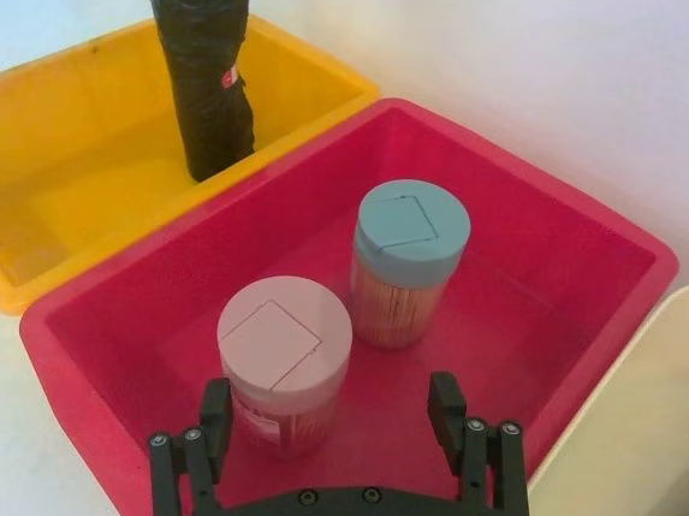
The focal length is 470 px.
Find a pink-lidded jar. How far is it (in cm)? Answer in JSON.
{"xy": [283, 351], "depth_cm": 16.8}
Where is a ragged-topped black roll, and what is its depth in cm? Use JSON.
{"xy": [206, 69], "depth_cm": 25.4}
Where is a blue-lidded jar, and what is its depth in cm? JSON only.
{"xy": [409, 236], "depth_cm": 20.3}
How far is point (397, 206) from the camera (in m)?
0.21
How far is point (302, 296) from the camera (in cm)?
18.2
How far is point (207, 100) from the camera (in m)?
0.27
